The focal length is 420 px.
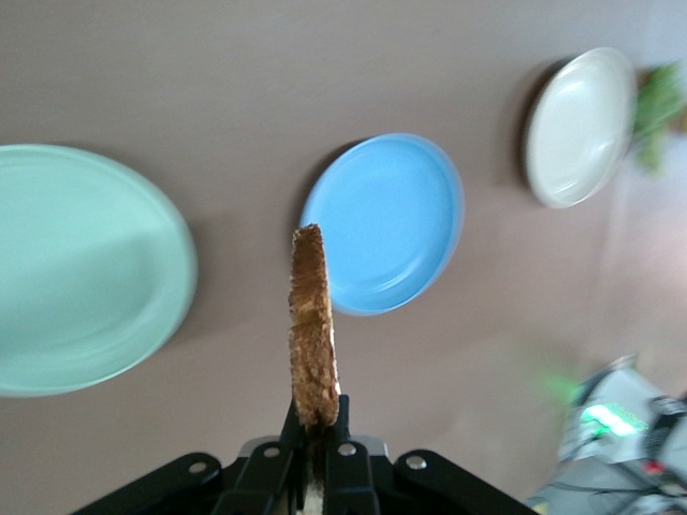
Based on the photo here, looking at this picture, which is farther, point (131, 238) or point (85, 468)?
point (85, 468)

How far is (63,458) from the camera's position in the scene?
0.390 metres

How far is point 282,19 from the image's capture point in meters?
0.358

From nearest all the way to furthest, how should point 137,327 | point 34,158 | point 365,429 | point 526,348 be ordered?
point 34,158 → point 137,327 → point 365,429 → point 526,348

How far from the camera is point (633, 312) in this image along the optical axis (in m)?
0.875

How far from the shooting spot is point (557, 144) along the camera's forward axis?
0.574 metres

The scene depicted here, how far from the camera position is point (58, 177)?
0.309m

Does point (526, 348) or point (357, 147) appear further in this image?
point (526, 348)

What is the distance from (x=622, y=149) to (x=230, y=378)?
0.678 meters

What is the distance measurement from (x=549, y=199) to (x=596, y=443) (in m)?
0.630

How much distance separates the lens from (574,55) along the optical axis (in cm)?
54.1

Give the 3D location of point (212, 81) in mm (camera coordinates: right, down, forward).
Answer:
(-113, -152, 347)

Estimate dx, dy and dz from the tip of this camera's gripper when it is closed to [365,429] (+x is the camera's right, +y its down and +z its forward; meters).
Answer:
(0.036, 0.173, 0.417)

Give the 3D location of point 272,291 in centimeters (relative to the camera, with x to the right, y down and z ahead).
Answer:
(-7.9, 3.1, 44.0)

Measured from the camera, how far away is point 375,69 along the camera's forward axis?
41.3 cm

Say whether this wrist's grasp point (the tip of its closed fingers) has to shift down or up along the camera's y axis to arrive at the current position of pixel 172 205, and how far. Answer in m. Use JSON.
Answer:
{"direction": "up", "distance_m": 0.112}

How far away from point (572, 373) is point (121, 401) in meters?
0.804

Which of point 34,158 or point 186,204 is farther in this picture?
point 186,204

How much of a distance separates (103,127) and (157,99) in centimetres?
4.6

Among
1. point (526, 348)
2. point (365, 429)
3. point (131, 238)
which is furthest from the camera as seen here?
point (526, 348)

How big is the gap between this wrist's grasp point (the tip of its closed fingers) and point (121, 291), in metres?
0.273

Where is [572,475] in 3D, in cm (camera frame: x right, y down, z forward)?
(53.5, 50.8, 97.8)

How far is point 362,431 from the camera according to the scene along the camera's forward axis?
58.1 centimetres

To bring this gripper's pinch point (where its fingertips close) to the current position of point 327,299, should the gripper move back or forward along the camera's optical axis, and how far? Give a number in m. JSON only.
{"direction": "back", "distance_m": 0.022}

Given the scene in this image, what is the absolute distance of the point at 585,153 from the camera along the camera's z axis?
24.02 inches

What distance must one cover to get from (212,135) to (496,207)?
1.249ft

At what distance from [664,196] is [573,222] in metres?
0.271
